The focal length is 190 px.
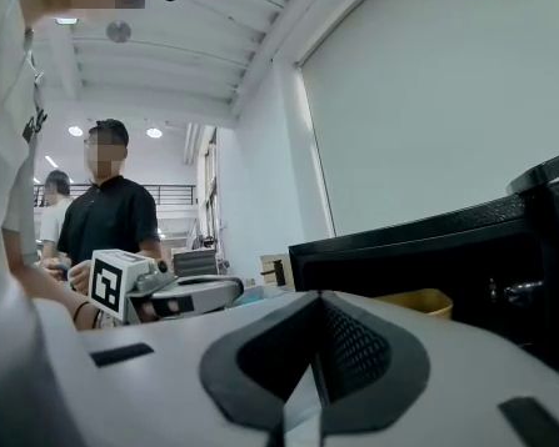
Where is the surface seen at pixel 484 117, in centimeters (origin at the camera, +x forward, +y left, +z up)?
(36.8, -73.3, 38.2)

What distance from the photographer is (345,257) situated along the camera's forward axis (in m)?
0.245

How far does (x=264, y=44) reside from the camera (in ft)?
4.186

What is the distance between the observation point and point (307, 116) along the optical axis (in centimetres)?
125.7

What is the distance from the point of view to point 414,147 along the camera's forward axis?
65.3 centimetres

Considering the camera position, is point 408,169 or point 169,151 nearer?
point 408,169

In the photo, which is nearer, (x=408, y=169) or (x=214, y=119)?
(x=408, y=169)

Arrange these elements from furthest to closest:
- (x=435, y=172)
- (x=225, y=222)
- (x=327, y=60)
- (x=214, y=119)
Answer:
(x=225, y=222) > (x=214, y=119) > (x=327, y=60) > (x=435, y=172)

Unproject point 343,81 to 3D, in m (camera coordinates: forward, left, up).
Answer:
(0.949, -0.366, 0.899)

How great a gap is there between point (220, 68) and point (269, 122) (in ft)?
3.400

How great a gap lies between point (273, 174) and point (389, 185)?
838 millimetres

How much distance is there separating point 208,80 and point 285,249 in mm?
2010

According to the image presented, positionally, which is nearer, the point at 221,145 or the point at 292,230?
the point at 292,230

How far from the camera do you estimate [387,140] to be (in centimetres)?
76.9

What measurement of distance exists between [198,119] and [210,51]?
79.4 cm

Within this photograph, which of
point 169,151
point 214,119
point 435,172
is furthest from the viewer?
point 169,151

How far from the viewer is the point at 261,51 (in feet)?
4.313

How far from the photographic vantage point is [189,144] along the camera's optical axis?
5.289 metres

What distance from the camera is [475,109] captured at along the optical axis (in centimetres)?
38.7

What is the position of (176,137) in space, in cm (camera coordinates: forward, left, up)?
(565.8, 344.3, 266.1)

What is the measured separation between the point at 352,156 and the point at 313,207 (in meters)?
0.390

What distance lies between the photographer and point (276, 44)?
1229 mm

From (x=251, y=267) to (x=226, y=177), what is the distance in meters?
1.300
